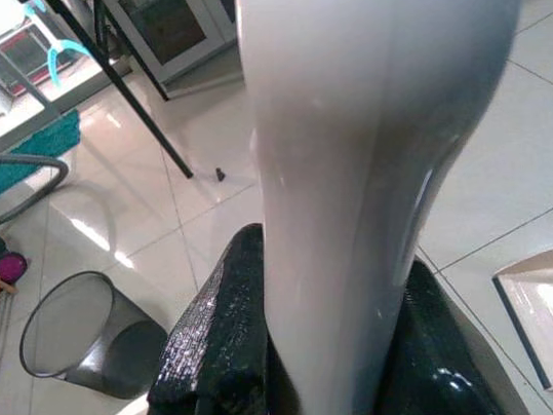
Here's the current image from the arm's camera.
> Say the depth of the spot at column 524, row 221.
89.4 cm.
> Quick one: the spot at column 521, row 242 or the spot at column 350, row 403, which is farther out from the camera?
The spot at column 521, row 242.
> Give me the range from the camera to the spot at column 97, row 3.
114.3 cm.
